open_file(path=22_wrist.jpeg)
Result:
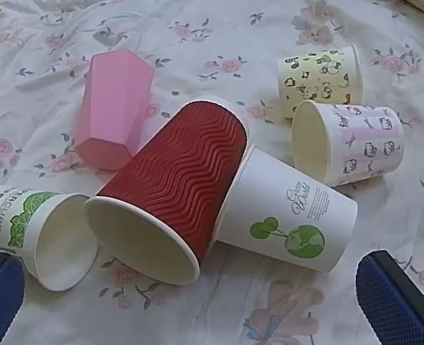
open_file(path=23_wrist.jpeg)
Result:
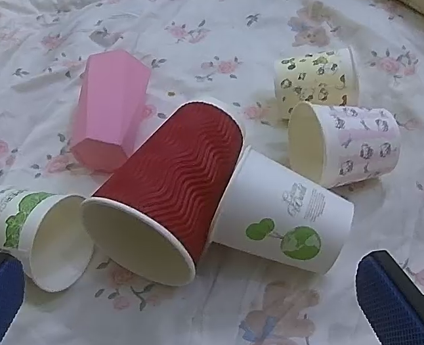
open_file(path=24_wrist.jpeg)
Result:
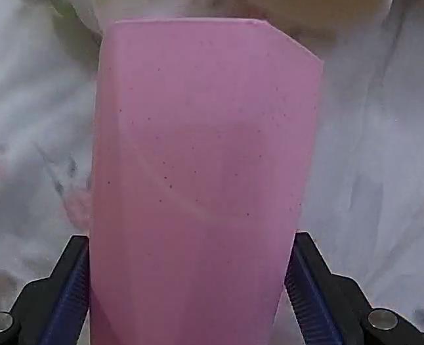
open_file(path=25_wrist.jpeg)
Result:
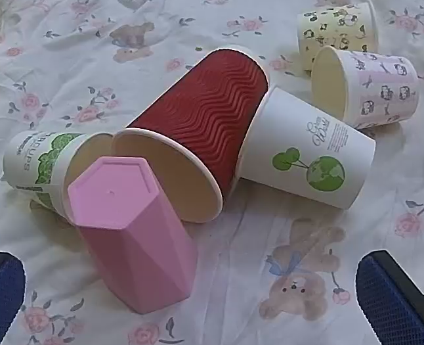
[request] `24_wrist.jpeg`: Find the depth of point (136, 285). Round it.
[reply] About 9 cm
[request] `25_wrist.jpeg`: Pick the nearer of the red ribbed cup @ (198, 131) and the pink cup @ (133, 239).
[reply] The pink cup
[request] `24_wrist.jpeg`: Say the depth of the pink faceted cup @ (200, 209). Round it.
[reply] About 9 cm
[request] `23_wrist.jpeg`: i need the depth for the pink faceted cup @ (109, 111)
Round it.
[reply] About 33 cm
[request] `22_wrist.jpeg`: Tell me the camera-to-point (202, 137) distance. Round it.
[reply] About 28 cm
